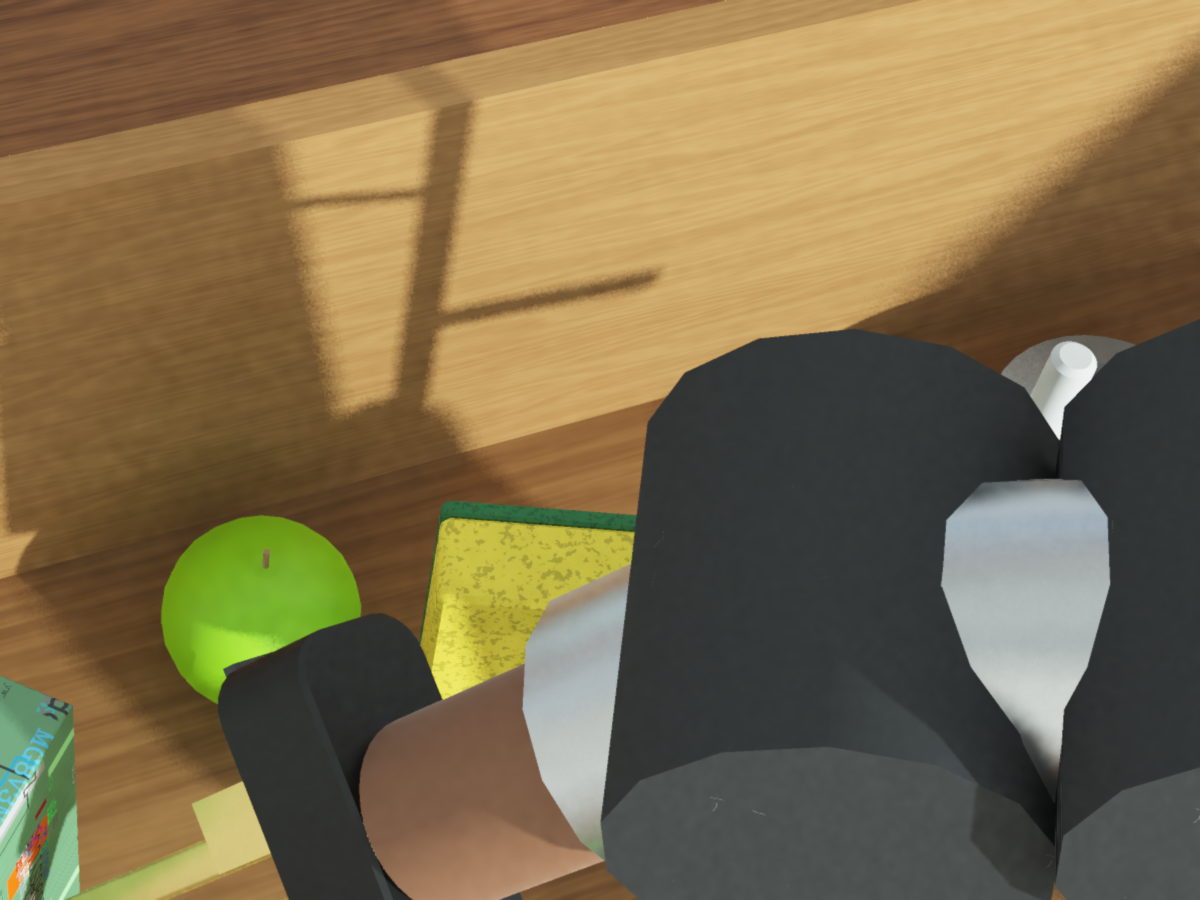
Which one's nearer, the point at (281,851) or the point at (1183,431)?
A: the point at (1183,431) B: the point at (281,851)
A

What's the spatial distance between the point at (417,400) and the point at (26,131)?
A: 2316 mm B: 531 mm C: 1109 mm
C

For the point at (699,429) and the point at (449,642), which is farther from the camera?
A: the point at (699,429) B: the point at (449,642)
B

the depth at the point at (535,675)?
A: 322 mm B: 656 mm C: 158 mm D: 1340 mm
B

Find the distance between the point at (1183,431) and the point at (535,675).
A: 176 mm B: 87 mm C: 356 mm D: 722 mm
A

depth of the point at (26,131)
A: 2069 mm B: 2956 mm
A

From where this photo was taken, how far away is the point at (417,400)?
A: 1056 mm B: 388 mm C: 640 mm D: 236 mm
A

